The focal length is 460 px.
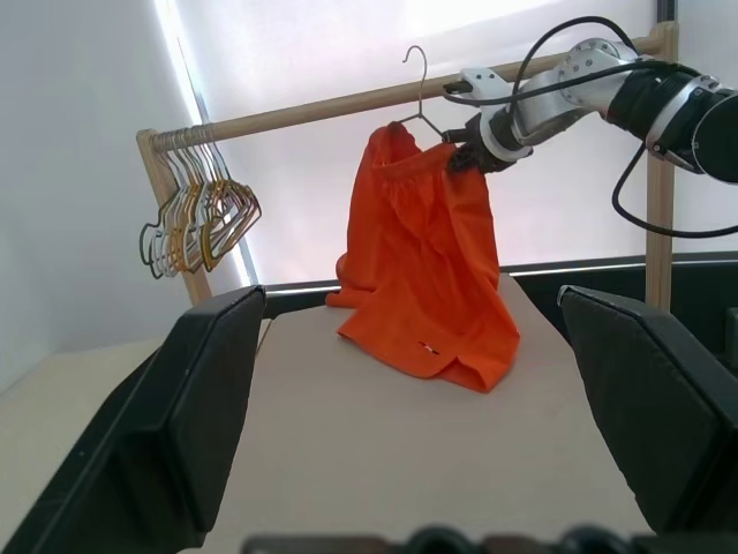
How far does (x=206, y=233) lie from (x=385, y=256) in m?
0.271

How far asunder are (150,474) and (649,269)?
2.463ft

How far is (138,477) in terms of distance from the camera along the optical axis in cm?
6.3

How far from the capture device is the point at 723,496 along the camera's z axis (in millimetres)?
63

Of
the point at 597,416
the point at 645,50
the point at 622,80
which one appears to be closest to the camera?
the point at 597,416

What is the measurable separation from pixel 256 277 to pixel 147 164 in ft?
1.707

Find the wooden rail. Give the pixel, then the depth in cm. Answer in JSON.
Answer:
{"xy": [345, 104], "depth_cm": 67.7}

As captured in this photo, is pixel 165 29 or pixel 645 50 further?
pixel 165 29

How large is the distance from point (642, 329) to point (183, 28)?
3.949 ft

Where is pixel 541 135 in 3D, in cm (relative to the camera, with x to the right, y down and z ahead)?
(17.3, -14.3, 45.2)

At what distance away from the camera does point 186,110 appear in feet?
3.268

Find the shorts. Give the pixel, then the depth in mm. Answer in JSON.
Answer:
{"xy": [421, 254], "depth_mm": 639}

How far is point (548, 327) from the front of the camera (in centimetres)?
55.1

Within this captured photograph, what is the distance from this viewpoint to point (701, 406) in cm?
6.2

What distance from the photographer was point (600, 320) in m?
0.091

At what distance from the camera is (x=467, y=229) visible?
574 millimetres

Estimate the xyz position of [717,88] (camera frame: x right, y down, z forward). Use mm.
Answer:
(267, -146, 343)

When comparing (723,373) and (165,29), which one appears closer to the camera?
(723,373)

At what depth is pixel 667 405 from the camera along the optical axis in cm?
6.9
